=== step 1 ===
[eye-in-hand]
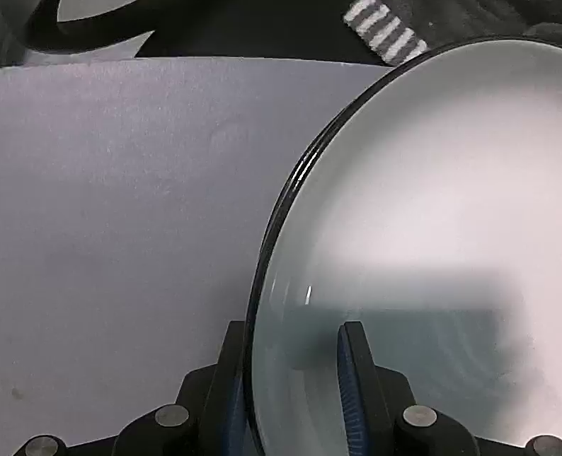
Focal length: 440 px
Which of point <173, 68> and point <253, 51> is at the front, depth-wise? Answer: point <173, 68>
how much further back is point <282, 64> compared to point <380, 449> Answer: about 0.090 m
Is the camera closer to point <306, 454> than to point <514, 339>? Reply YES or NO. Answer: YES
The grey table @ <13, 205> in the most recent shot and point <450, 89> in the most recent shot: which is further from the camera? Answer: the grey table @ <13, 205> in the most recent shot
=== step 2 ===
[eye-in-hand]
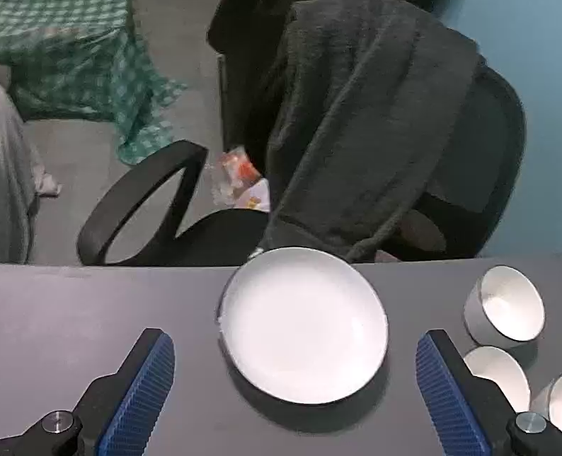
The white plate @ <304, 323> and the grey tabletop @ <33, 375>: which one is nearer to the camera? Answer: the grey tabletop
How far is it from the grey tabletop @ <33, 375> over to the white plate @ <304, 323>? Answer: about 0.278 m
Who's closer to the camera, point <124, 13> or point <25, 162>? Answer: point <25, 162>
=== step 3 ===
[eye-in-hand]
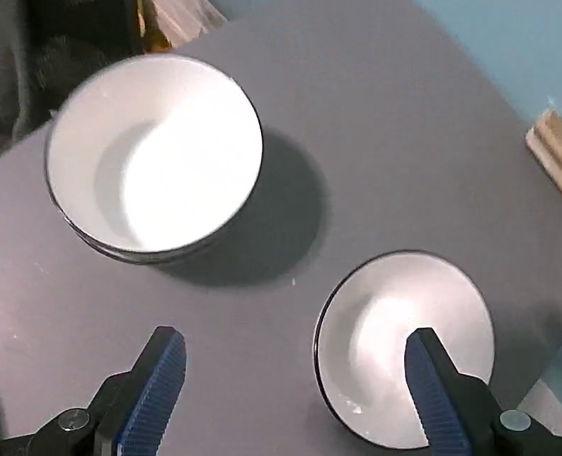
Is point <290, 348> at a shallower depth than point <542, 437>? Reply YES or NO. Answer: NO
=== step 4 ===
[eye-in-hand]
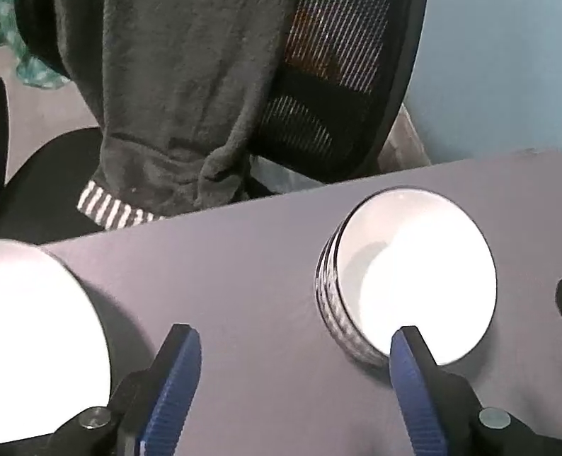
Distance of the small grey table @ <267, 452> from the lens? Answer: about 0.269 m
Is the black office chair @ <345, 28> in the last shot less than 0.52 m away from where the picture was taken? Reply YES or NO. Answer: YES
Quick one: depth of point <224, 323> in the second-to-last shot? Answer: about 0.252 m
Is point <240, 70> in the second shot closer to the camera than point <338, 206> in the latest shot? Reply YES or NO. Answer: NO
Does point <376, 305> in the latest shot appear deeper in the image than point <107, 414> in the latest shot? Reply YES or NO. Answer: YES
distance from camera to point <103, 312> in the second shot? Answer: about 0.409 m
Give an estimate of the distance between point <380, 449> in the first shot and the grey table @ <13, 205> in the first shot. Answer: about 0.149 m
